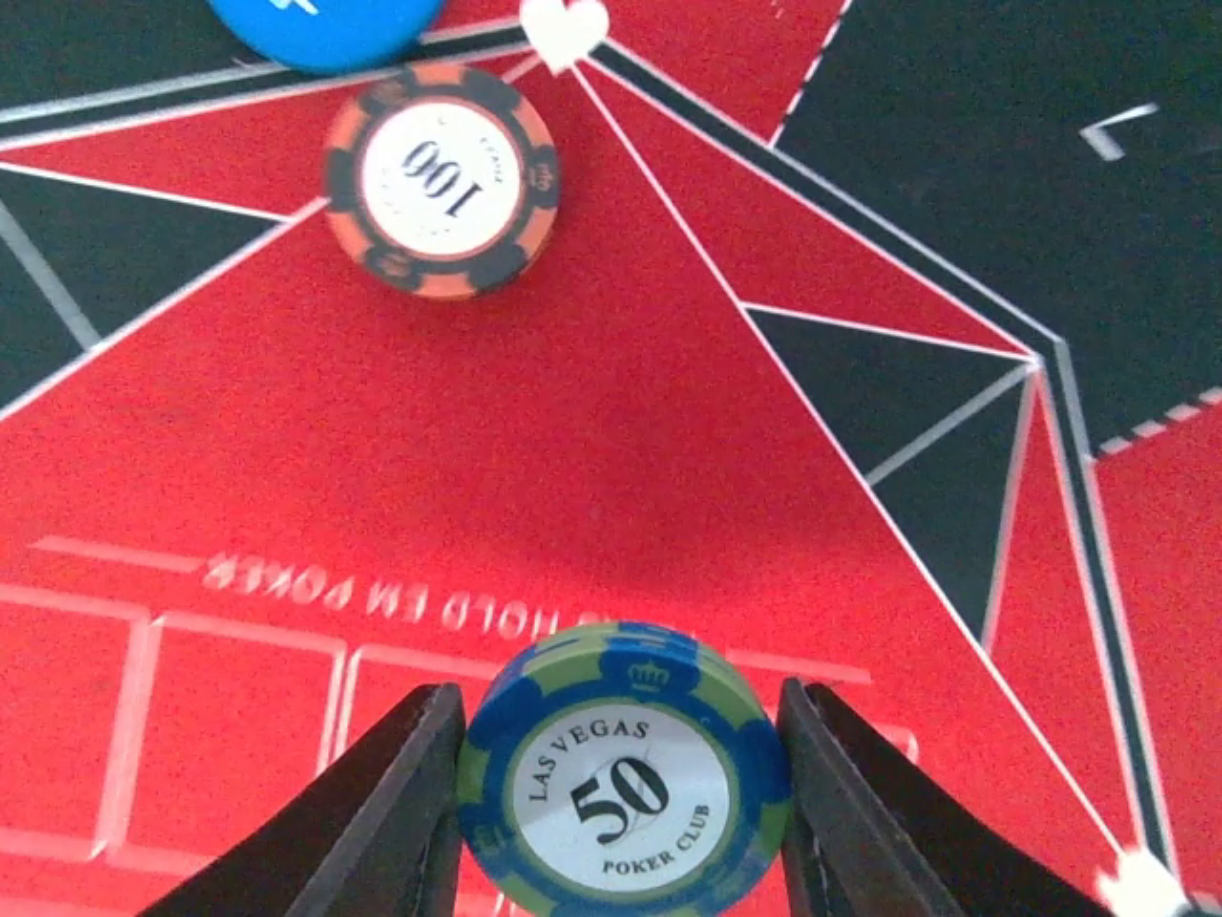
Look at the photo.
How much is the width of the orange-and-black round chip at column 443, row 167? (in inches) Answer in a sentence. Answer: Measured across, the orange-and-black round chip at column 443, row 167 comes to 1.6 in.
Which is nearer to the camera, would you say: the orange-and-black round chip at column 443, row 167 or the blue-and-green round chip at column 625, row 768? Answer in a sentence. Answer: Weighing the orange-and-black round chip at column 443, row 167 against the blue-and-green round chip at column 625, row 768 for camera distance, the nearer is the blue-and-green round chip.
What's the depth of the blue chip at column 316, row 37 in this frame? (in inches) Answer in a sentence. Answer: The z-distance from the camera to the blue chip at column 316, row 37 is 5.3 in.
